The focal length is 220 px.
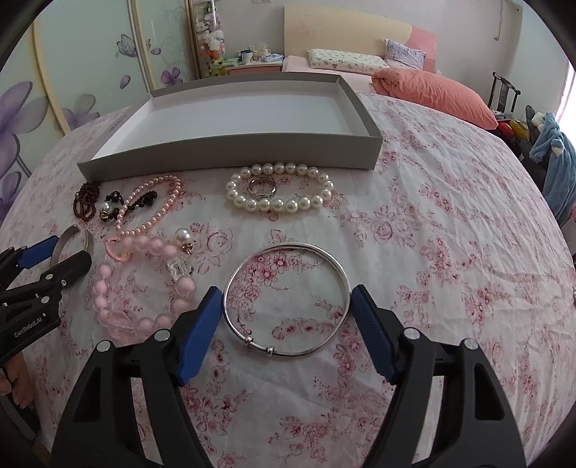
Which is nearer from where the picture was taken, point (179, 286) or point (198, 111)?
point (179, 286)

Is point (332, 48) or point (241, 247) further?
point (332, 48)

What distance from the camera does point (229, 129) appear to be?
0.222m

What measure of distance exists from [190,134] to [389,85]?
1162mm

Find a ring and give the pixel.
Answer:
(262,187)

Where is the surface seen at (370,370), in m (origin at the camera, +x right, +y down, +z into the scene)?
(0.044, 0.072, 0.095)

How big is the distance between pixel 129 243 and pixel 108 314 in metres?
0.054

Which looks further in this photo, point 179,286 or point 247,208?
point 247,208

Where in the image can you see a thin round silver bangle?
[295,246]

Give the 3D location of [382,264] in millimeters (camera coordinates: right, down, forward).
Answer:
(60, 19, 131)

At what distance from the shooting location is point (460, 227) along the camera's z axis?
5.81 inches

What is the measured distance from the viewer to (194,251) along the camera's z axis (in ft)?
0.449

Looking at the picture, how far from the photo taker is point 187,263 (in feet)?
0.432

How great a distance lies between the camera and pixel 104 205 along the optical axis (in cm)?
15.2

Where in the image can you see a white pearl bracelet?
(281, 205)

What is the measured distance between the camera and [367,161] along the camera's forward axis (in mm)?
173

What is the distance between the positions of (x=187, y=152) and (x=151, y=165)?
45mm

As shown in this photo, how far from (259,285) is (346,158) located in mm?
122

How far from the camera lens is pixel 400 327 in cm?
7.6

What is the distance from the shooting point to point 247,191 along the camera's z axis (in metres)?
0.168
